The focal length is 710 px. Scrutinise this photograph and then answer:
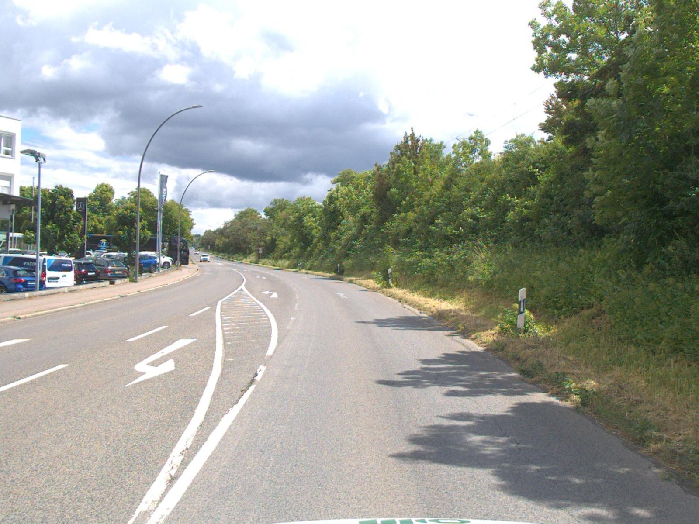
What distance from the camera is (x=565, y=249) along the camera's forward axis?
1772cm

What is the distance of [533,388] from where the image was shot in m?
8.62

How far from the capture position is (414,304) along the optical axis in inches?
936

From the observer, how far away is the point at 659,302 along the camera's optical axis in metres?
9.92

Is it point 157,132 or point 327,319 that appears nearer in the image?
point 327,319

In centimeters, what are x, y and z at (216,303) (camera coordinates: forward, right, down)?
(2448, -455, 135)

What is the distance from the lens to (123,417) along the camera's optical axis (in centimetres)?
686

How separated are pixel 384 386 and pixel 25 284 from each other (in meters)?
23.6

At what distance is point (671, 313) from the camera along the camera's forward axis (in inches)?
389

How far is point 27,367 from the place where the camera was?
9.99 meters

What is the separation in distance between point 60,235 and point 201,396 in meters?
28.2

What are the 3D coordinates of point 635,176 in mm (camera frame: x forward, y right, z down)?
(10836, 4463, -1280)

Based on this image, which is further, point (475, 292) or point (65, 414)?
point (475, 292)

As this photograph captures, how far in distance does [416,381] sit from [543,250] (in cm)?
1184

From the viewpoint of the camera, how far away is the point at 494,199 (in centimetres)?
2747

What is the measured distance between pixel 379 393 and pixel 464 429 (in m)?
1.89

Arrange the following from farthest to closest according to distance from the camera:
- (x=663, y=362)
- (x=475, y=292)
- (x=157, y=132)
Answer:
(x=157, y=132), (x=475, y=292), (x=663, y=362)

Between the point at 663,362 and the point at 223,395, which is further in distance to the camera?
the point at 663,362

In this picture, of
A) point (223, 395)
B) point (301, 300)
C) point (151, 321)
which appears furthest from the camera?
point (301, 300)

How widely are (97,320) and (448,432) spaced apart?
13.5 meters

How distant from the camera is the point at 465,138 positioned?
128ft

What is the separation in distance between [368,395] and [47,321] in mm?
12464

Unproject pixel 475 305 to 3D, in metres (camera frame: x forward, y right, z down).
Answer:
(20.28, 3.65, 1.18)
